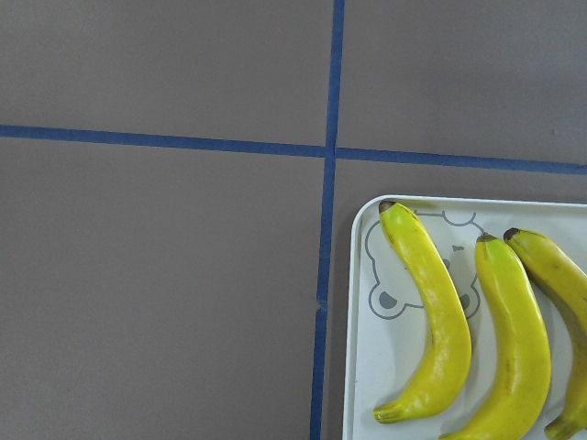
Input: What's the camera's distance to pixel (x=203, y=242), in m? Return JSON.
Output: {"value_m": 0.371}
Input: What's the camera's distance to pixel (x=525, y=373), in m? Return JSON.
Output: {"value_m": 0.356}
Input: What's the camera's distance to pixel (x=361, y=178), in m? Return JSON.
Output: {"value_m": 0.381}
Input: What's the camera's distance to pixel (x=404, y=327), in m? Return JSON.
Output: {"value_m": 0.384}
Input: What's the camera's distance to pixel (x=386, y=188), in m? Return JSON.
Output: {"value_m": 0.382}
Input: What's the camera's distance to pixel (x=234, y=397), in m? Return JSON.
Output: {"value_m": 0.374}
